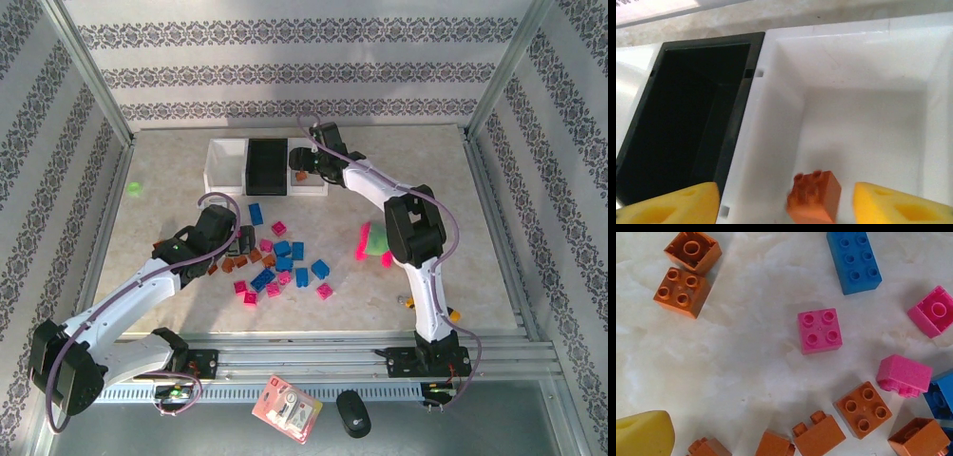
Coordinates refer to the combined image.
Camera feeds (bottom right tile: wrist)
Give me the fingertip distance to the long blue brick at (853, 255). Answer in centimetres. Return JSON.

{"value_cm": 18.2}

